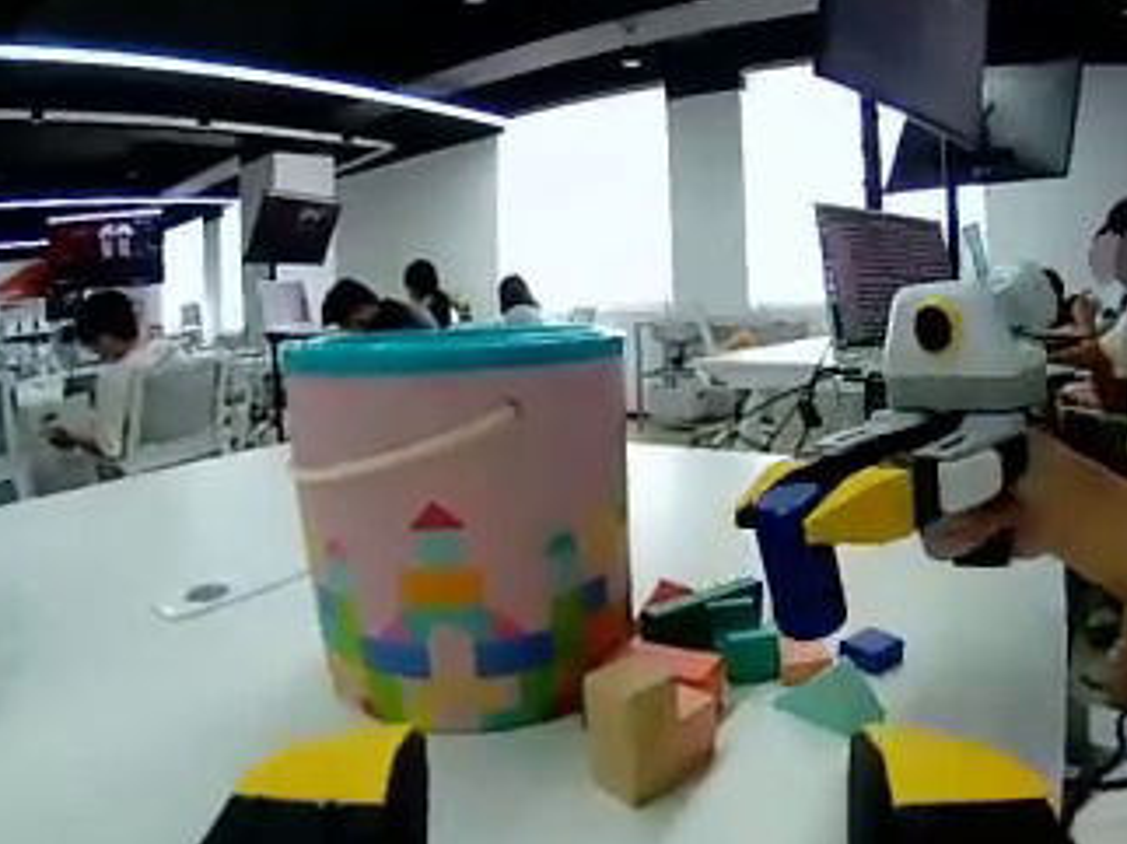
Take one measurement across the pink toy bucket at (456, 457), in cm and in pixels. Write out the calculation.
Actual size ≈ 17.2 cm
Edges: (305, 535), (623, 523)
Size in the image = sqrt((623 - 305)^2 + (535 - 523)^2) = 318 px
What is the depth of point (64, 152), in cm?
472.2
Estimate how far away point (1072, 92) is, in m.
1.389
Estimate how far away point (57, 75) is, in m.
3.424
